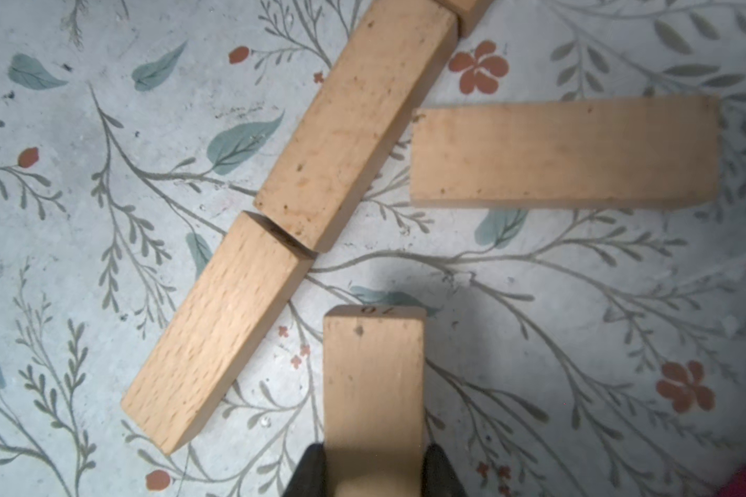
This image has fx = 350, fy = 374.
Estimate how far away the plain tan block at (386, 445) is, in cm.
8.4
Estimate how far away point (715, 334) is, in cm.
9.7
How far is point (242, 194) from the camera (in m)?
0.13
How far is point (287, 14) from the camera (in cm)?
12.4
